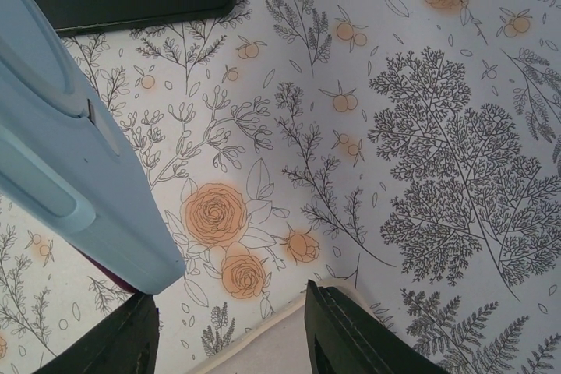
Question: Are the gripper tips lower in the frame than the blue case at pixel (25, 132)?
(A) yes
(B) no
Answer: A

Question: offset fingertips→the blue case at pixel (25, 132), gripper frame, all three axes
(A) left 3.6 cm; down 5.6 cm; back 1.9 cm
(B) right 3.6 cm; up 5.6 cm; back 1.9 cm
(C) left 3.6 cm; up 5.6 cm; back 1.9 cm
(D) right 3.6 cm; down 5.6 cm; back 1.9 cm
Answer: C

